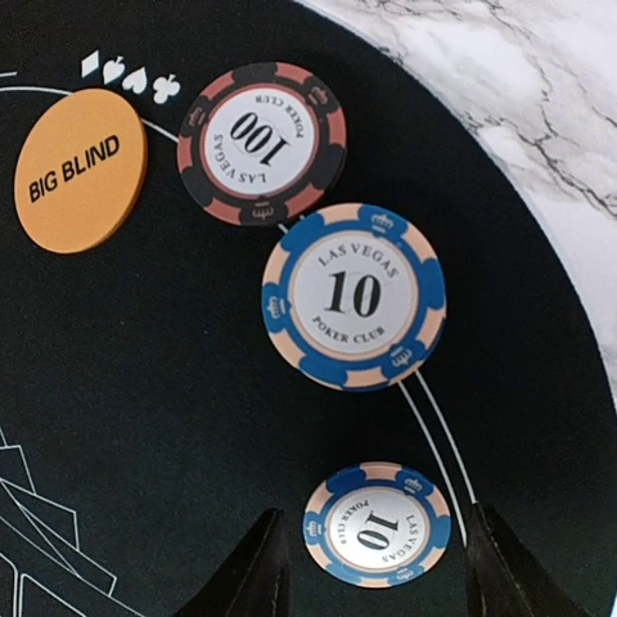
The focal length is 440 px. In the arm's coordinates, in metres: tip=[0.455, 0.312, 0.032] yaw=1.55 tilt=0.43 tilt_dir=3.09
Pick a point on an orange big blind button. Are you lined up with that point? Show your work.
Orange big blind button: at (82, 160)
Spot straight below the gripper: (378, 528)
Gap right in the image ≈ -0.081 m
Gap up in the image ≈ 0.094 m
Image right, in the arm's axes = (cos(yaw), sin(yaw)) = (cos(1.55), sin(1.55)) = (0.021, 1.000)
Image up, in the arm's axes = (-sin(yaw), cos(yaw)) = (-1.000, 0.021)
Move = gap right × image right + gap up × image up = -0.081 × (0.021, 1.000) + 0.094 × (-1.000, 0.021) = (-0.096, -0.079) m
New position = tip + move = (0.455, 0.312) + (-0.096, -0.079) = (0.359, 0.233) m
Length of the move = √((-0.096)² + (-0.079)²) = 0.124 m
Lined up (within 0.02 m)? 0.124 ≥ 0.02, so no
